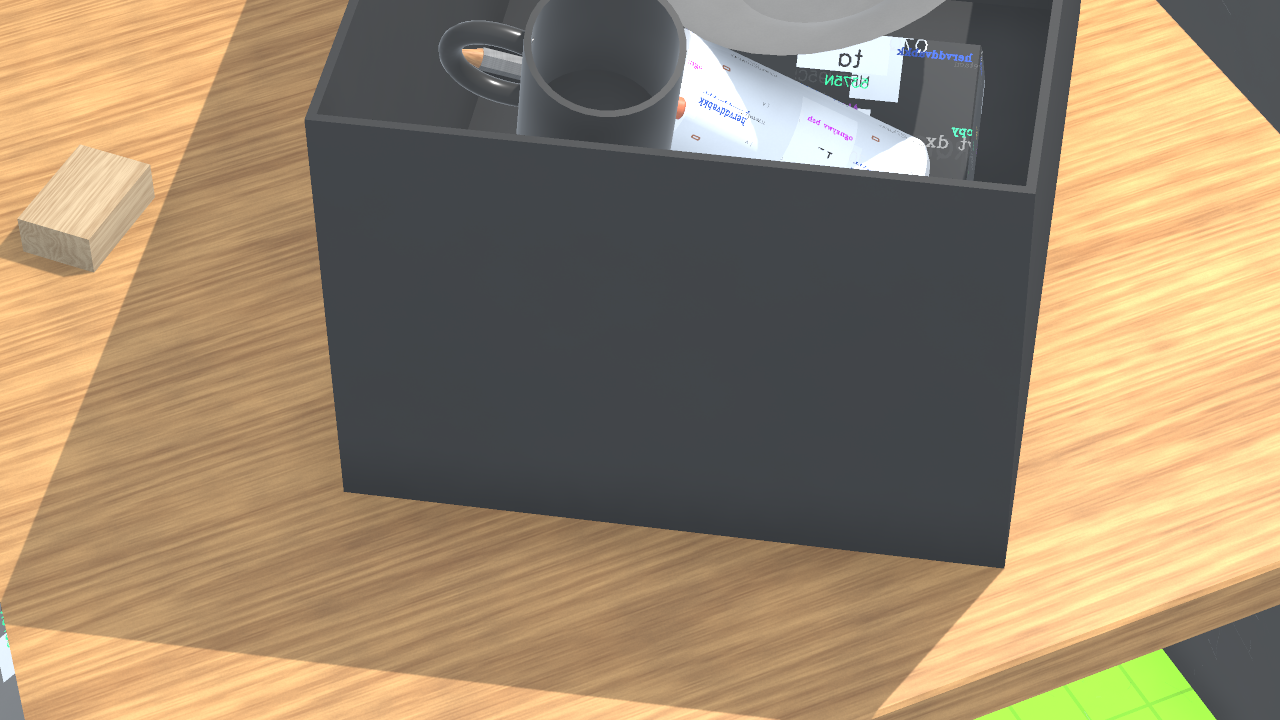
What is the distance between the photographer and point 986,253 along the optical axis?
4.709 feet

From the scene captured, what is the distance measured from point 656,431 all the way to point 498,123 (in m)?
0.296

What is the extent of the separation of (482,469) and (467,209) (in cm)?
15.5

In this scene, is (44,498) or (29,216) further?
(29,216)

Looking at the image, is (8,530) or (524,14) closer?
(8,530)

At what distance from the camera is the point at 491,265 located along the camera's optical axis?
1488 millimetres

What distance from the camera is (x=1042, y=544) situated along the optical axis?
1572 mm

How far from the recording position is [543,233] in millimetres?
1470

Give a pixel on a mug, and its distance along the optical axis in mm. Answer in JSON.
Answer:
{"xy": [584, 69], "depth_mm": 1540}

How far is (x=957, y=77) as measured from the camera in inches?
65.37

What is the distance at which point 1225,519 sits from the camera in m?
1.581

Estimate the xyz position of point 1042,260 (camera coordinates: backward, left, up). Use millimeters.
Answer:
(-1635, -186, 46)

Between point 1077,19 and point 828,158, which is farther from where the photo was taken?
point 1077,19

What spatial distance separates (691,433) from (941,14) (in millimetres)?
394

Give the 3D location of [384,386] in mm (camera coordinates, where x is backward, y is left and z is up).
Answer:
(-1550, 112, -12)

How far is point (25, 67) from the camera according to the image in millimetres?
1825

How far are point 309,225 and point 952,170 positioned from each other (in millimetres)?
319

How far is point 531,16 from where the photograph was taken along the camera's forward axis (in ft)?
4.790
